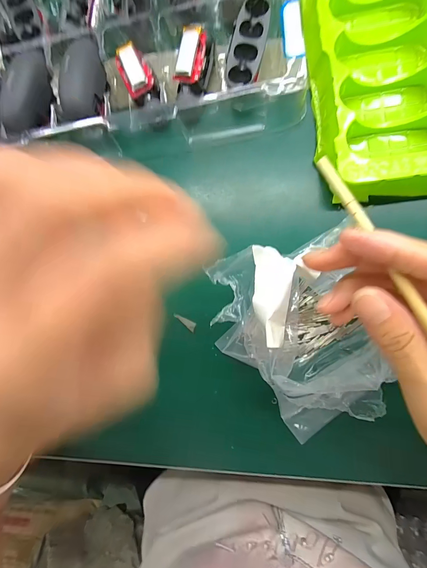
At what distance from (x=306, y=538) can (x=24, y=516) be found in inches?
34.05

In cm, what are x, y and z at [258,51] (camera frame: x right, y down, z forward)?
(3.1, -16.1, 20.7)

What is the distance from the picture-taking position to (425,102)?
0.703 feet

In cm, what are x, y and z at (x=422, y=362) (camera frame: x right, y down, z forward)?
(9.0, 3.4, 12.8)

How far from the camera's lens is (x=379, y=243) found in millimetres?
128

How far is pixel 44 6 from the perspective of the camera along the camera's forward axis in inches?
9.33

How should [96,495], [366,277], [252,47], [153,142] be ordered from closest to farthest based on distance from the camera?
[366,277], [252,47], [153,142], [96,495]

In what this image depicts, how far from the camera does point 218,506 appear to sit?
1.023 ft

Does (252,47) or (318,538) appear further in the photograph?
(318,538)

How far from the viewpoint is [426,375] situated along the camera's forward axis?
12.6 cm

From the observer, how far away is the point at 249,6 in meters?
0.207

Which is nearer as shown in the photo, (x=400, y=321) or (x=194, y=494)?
(x=400, y=321)

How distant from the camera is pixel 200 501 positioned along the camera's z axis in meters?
0.329

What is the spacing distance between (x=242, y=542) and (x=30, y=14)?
18.52 inches

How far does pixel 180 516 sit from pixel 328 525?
0.511ft

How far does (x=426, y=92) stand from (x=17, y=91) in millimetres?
296

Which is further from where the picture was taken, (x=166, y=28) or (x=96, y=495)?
(x=96, y=495)

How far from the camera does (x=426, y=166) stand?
18.8 cm

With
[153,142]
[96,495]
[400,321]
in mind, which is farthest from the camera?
[96,495]

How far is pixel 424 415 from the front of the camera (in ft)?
0.418

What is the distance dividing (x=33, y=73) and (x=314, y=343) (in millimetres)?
296

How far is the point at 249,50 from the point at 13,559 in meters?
1.016

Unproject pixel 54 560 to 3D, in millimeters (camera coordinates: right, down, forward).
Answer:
(-300, 523, 564)
